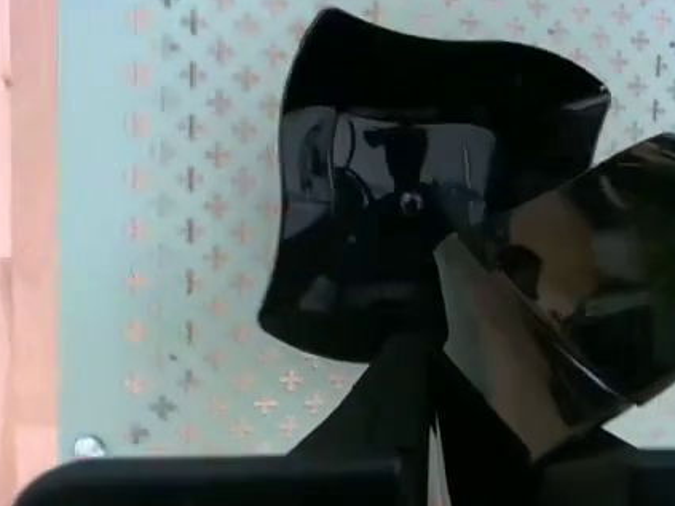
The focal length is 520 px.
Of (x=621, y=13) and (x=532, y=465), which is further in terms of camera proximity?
(x=621, y=13)

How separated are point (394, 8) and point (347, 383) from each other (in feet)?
0.41

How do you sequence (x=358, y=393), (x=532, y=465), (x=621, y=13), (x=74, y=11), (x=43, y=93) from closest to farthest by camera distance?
(x=532, y=465) → (x=358, y=393) → (x=74, y=11) → (x=621, y=13) → (x=43, y=93)

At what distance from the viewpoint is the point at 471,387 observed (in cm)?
7.5

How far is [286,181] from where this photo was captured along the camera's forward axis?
0.17 metres

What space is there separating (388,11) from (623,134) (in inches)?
3.77

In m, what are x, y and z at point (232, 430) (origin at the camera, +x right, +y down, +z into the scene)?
(-0.034, 0.058, 0.170)

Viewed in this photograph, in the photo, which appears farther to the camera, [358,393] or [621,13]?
[621,13]

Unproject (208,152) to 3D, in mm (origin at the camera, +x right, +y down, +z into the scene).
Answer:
(-40, -32, 165)

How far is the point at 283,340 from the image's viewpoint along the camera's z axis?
0.17 metres

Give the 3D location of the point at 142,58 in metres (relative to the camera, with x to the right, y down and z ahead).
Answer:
(-0.059, -0.059, 0.161)

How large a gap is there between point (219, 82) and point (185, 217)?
44 millimetres

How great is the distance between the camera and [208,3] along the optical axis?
16.2 centimetres

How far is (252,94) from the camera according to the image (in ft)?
0.54

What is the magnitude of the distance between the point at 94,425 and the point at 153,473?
149 millimetres

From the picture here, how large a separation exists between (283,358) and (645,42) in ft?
0.56

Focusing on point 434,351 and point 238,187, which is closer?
point 434,351

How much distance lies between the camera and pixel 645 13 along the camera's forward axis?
0.18m

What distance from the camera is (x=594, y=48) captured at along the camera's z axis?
0.586ft

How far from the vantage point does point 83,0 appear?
158mm

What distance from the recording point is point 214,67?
16.4 centimetres

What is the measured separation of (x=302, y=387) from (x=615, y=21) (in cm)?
17.0

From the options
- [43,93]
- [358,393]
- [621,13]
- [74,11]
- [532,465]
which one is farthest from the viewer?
[43,93]
